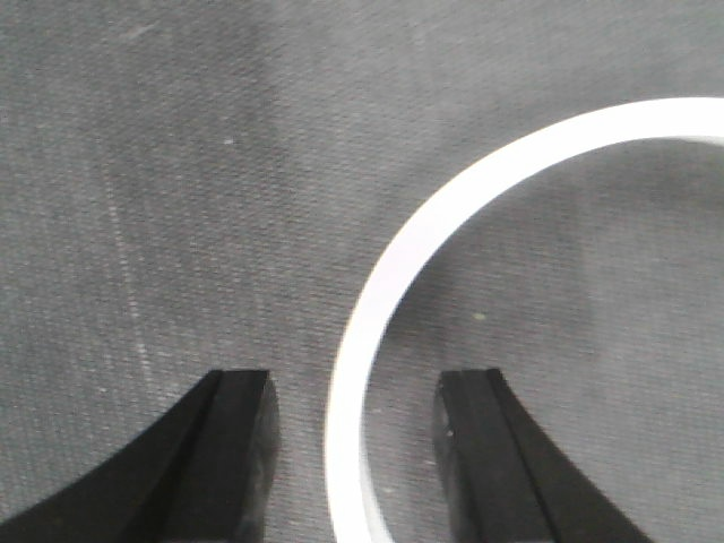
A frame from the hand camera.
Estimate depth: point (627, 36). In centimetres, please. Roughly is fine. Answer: 14 cm
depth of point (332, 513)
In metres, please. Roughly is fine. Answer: 0.13 m
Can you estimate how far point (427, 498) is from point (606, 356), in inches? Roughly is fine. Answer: 2 in
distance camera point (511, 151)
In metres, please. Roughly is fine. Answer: 0.12 m
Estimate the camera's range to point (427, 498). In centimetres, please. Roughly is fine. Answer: 15 cm
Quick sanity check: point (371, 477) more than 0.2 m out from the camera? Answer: Nope
